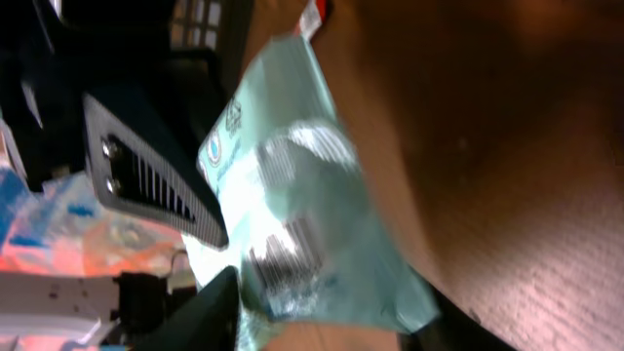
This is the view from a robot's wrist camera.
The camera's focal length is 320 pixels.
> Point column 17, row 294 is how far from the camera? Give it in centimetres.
32.3cm
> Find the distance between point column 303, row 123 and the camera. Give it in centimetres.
8.3cm
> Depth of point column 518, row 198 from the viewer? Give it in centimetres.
13.2cm
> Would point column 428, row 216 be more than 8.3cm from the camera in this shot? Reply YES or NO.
YES
